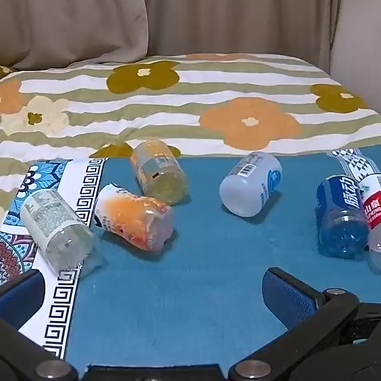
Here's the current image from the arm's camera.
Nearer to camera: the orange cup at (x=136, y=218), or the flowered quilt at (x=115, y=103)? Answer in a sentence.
Of the orange cup at (x=136, y=218) and the flowered quilt at (x=115, y=103), nearest the camera position is the orange cup.
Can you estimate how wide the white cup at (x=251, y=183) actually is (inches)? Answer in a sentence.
Width-wise, the white cup at (x=251, y=183) comes in at 2.3 in.
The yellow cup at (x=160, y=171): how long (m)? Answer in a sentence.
At full length, the yellow cup at (x=160, y=171) measures close to 0.096 m.
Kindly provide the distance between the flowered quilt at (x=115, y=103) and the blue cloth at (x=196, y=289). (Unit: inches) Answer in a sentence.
The straight-line distance between the flowered quilt at (x=115, y=103) and the blue cloth at (x=196, y=289) is 33.6 in.
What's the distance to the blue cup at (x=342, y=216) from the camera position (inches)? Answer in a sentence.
From the lens, the blue cup at (x=342, y=216) is about 13.4 in away.
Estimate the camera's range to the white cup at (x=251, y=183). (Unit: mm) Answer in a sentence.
The distance between the lens and the white cup at (x=251, y=183) is 397 mm.
